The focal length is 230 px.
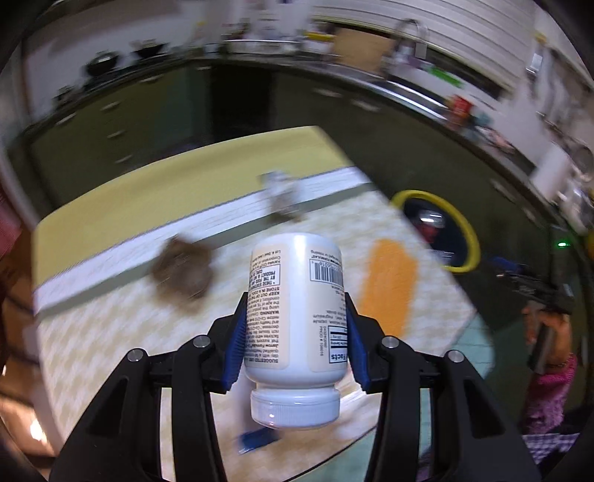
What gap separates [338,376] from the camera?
0.079m

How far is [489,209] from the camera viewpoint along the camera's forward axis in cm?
62.2

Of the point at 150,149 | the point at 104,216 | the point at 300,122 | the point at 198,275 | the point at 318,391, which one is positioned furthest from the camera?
the point at 150,149

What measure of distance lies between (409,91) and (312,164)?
901 mm

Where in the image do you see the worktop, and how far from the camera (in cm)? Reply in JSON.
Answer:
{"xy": [111, 223], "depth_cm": 27.1}

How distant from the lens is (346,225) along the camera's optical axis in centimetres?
32.3

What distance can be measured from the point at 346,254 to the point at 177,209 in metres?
0.249

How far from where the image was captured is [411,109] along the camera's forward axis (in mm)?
634

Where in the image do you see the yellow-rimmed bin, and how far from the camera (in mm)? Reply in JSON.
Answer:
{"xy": [469, 237], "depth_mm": 424}

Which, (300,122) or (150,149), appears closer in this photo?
(300,122)

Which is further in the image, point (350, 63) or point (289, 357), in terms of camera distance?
point (350, 63)

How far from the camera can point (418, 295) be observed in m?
0.264

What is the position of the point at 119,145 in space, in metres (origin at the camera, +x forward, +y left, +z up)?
(1.158, 1.250, 0.702)

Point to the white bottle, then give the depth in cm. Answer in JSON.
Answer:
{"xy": [296, 312], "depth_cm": 8.6}

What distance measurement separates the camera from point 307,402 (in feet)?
0.231

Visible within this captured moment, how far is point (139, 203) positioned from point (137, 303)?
0.171 m

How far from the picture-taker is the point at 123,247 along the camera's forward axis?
0.254m

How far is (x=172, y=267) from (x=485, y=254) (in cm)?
107.2

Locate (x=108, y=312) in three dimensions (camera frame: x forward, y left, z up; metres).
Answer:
(0.198, 0.224, -0.083)

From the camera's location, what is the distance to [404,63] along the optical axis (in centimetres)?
86.4
